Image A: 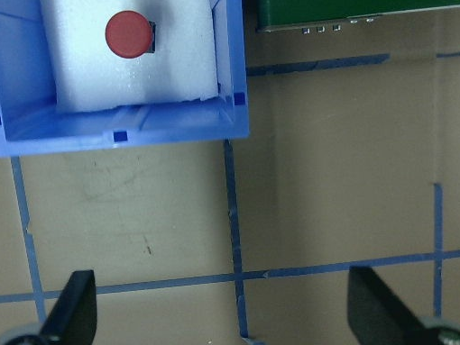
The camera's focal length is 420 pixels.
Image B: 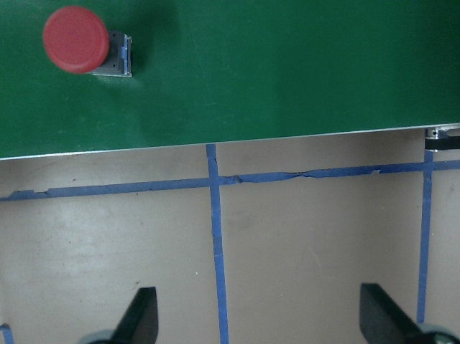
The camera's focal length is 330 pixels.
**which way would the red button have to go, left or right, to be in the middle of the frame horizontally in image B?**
Right.

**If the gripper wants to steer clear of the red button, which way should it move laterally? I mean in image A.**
Right.

